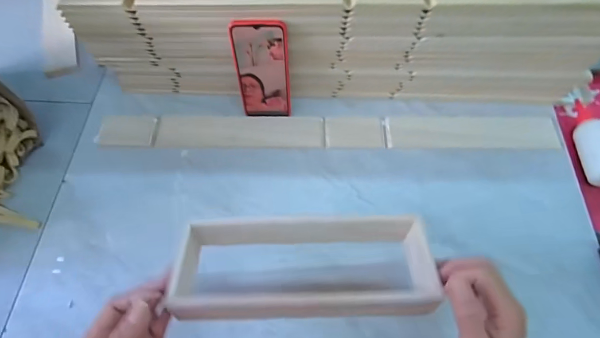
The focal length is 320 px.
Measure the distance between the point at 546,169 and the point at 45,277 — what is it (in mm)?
746

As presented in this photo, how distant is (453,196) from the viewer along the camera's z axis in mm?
474

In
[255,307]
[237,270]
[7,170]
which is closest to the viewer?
[255,307]

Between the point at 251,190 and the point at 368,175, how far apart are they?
7.25 inches

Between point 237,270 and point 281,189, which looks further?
point 281,189

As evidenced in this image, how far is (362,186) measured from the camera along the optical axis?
485 mm

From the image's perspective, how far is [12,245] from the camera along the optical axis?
18.04 inches

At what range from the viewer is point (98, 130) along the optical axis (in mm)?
537

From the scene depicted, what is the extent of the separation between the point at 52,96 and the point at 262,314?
0.547 metres

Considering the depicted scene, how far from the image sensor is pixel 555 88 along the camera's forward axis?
51.4 cm

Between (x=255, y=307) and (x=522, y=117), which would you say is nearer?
(x=255, y=307)

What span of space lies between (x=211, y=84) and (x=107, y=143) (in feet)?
0.648

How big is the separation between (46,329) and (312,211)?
38.7 cm

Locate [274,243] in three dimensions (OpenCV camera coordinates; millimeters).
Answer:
(-39, 112, 474)

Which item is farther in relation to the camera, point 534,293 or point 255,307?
point 534,293

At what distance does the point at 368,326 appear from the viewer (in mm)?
416

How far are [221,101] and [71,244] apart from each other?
1.035ft

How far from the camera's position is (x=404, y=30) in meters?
0.433

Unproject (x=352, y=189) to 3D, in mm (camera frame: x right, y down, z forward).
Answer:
(80, 32, 487)

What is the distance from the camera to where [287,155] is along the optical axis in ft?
1.705

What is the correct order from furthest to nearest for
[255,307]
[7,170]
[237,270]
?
[7,170]
[237,270]
[255,307]

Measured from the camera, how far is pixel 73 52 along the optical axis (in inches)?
23.78

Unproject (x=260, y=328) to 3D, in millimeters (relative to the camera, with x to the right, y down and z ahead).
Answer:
(-51, 207, 412)
